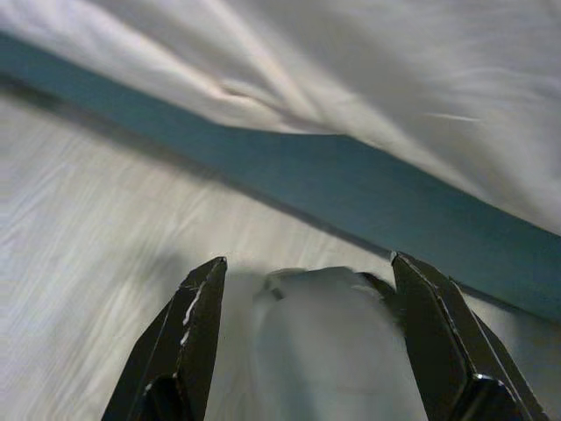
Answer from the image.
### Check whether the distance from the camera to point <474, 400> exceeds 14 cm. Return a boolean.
False

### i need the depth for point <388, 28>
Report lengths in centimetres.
14.6

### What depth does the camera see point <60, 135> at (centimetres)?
49.1

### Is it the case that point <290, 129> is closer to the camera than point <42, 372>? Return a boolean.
True

